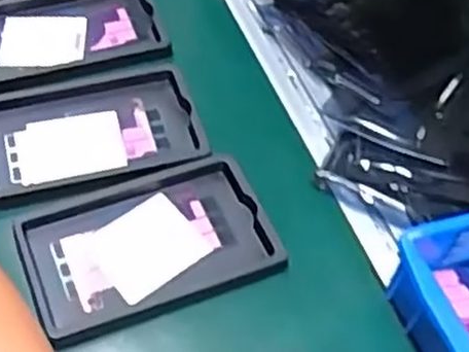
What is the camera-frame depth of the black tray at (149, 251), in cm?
49.7
